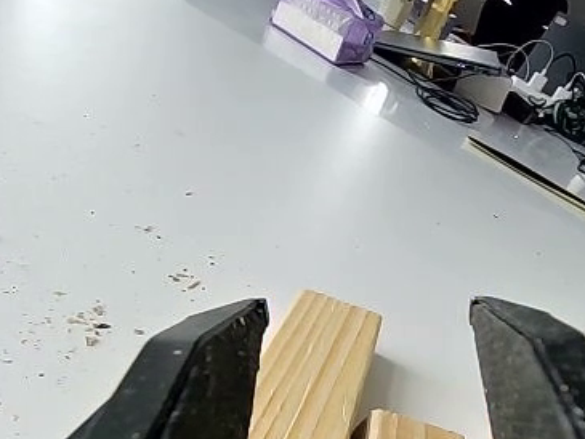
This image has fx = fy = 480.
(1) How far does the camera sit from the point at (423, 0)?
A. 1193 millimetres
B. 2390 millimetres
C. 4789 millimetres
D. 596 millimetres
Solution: A
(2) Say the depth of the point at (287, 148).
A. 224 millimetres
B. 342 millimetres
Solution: B
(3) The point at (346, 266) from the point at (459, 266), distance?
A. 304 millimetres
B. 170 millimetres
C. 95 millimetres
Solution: C
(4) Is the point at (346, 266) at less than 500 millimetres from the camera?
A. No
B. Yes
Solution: B
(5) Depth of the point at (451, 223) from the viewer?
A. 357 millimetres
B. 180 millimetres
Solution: A
